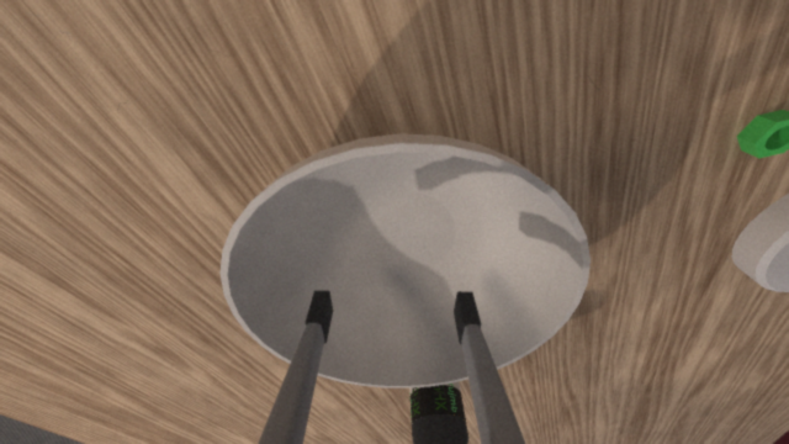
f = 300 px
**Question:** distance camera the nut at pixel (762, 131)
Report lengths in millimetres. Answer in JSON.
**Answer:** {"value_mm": 147}

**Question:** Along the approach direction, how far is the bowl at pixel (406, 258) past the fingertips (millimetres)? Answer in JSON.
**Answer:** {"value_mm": 51}

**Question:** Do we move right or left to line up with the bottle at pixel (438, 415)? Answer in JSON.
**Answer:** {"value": "right"}

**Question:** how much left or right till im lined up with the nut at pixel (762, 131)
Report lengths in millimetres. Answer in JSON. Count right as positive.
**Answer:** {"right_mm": 180}

